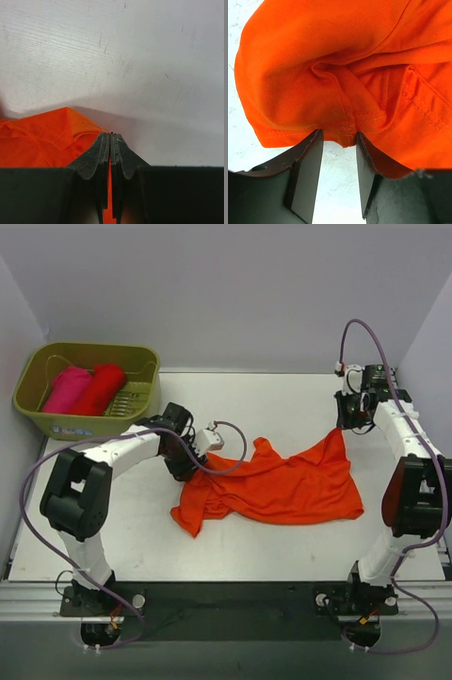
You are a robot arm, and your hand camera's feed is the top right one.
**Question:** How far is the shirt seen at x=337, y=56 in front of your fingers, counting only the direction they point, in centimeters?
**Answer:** That'd be 2.3 centimeters.

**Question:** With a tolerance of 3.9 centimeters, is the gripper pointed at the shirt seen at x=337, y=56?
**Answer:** No

